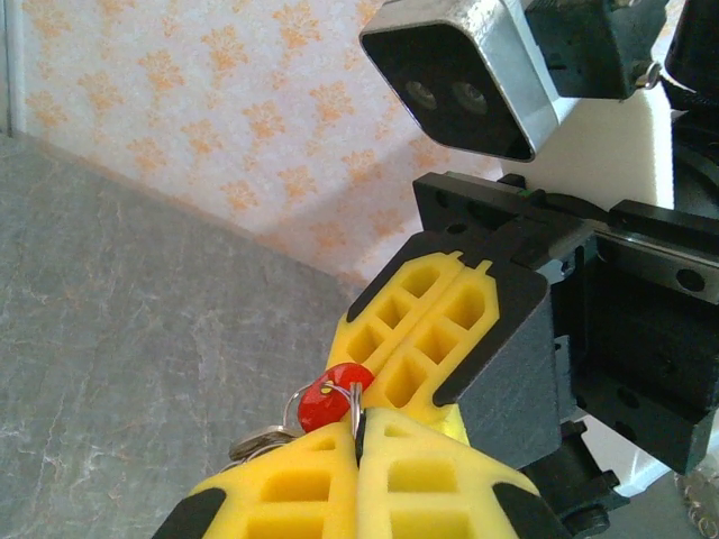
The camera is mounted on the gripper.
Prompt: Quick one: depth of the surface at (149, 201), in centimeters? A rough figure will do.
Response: Looking through the camera, the surface at (149, 201) is about 61 centimeters away.

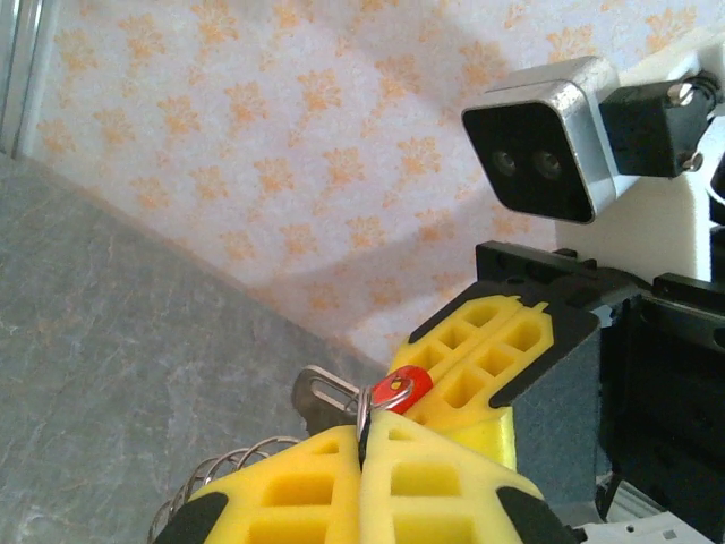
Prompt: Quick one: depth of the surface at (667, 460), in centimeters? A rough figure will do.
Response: Looking through the camera, the surface at (667, 460) is about 13 centimeters away.

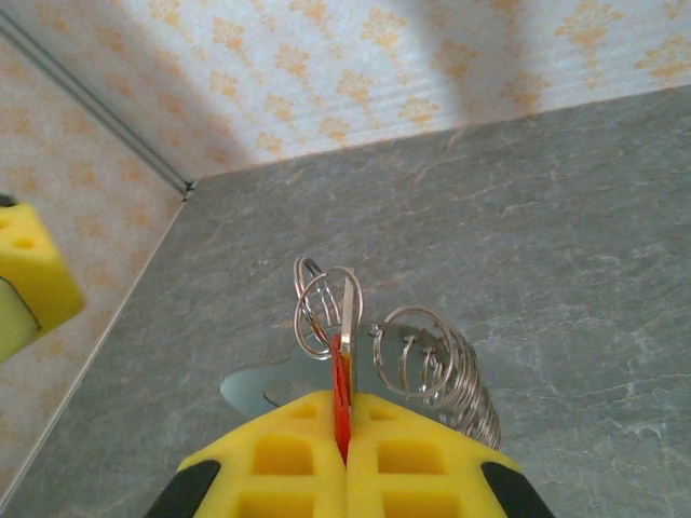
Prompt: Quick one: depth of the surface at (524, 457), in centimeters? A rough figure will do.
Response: Looking through the camera, the surface at (524, 457) is about 33 centimeters away.

